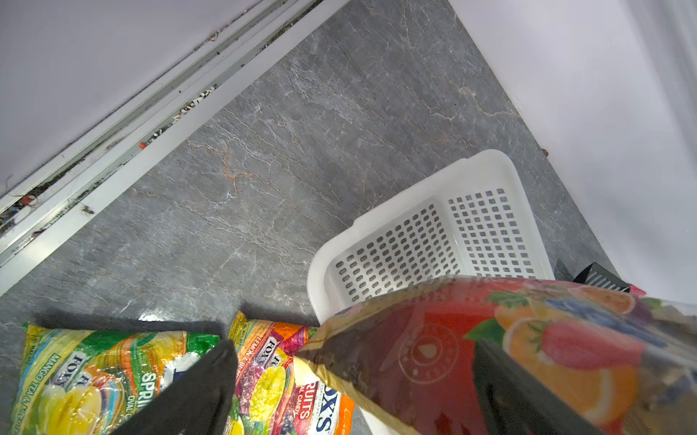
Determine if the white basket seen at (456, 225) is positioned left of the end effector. Nope.
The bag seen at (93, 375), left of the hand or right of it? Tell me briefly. Left, that's it.
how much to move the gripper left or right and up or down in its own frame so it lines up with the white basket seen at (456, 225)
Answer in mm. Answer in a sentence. Shift 159 mm right and 93 mm down.
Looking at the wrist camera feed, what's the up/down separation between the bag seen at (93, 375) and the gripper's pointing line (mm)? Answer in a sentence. Go 130 mm down.
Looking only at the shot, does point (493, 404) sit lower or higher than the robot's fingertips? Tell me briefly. Point (493, 404) is lower in the shot.
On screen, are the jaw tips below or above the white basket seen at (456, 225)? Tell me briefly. In the image, the jaw tips are below the white basket seen at (456, 225).
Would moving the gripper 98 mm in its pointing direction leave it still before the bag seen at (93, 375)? Nope.
